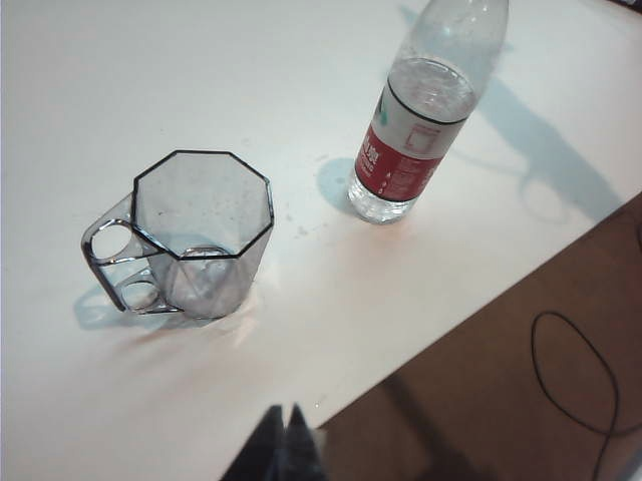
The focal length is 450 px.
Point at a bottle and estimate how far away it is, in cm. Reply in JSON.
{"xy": [444, 60], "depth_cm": 28.1}
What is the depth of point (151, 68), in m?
0.451
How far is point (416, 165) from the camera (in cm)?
34.2
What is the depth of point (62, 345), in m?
0.299
